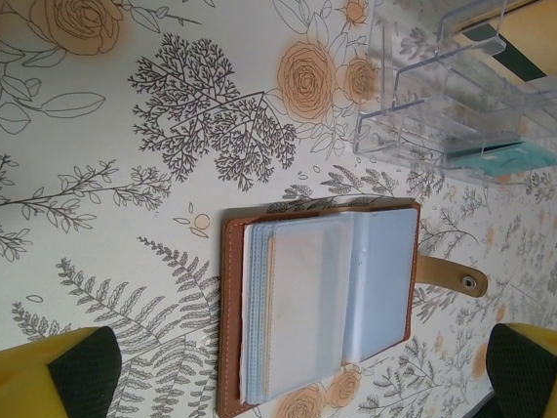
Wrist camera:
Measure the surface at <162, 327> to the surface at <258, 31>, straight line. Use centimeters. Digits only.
14.1

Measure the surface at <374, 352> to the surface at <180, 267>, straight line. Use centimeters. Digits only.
14.9

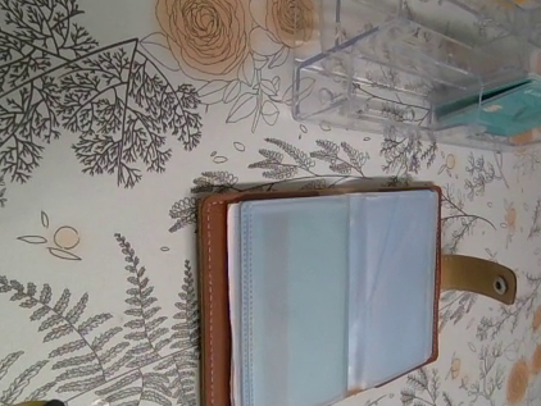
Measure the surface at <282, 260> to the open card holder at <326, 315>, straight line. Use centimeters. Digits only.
3.8

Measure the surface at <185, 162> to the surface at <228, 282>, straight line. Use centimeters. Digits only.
4.7

